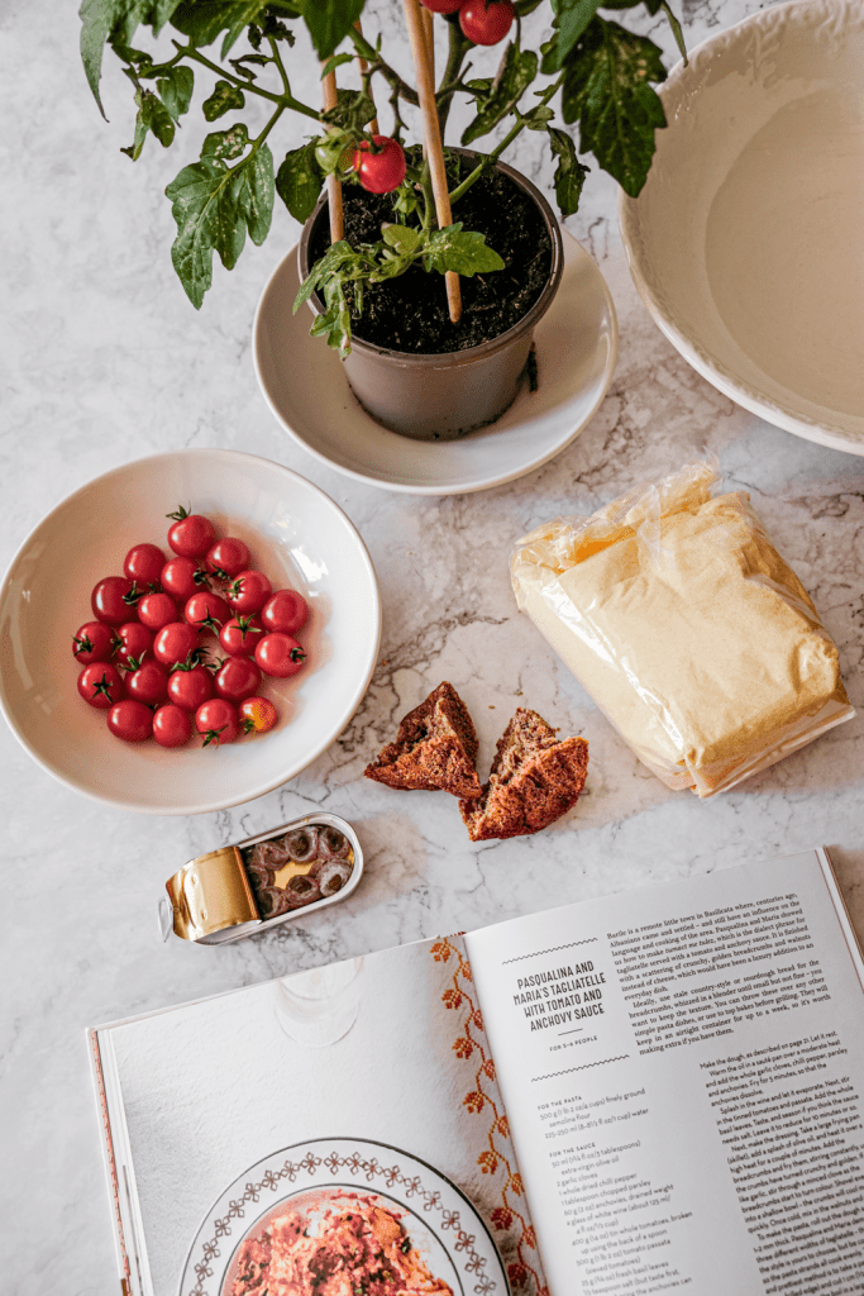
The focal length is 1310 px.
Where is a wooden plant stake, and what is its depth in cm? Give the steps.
Pixel: (333, 176)
Edges: (328, 72), (337, 241)
Apparent size = √((337 − 328)² + (241 − 72)²) = 169 px
Physical size ≈ 7.2 cm
Depth = focal length × physical size / apparent size = 1310 × 7.2 / 169 = 55.8 cm
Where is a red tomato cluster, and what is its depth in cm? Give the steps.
Pixel: (171, 646)
Edges: (109, 715), (262, 573)
Apparent size = √((262 − 109)² + (715 − 573)²) = 209 px
Physical size ≈ 10.8 cm
Depth = focal length × physical size / apparent size = 1310 × 10.8 / 209 = 67.7 cm
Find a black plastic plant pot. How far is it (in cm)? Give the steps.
Pixel: (445, 375)
Edges: (376, 419), (562, 248)
Apparent size = √((562 − 376)² + (419 − 248)²) = 253 px
Physical size ≈ 12.2 cm
Depth = focal length × physical size / apparent size = 1310 × 12.2 / 253 = 63.2 cm
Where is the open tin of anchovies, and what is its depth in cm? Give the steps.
Pixel: (263, 880)
Edges: (160, 919), (359, 844)
Apparent size = √((359 − 160)² + (919 − 844)²) = 213 px
Physical size ≈ 10.8 cm
Depth = focal length × physical size / apparent size = 1310 × 10.8 / 213 = 66.4 cm
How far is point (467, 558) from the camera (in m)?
0.712
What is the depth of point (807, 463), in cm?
71.8
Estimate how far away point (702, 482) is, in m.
0.683
